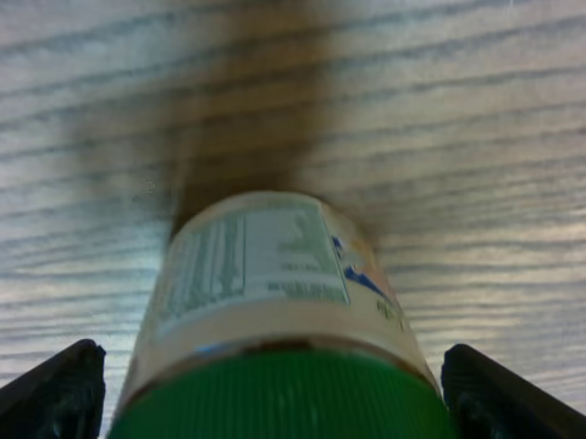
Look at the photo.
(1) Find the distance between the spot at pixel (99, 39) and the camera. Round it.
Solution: 9 centimetres
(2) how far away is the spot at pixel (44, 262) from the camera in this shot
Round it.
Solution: 12 centimetres
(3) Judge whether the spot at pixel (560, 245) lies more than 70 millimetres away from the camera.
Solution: yes
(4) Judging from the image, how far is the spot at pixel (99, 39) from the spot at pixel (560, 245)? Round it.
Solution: 15 centimetres
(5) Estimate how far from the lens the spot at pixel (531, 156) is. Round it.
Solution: 12 centimetres
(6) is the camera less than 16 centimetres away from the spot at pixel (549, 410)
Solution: yes
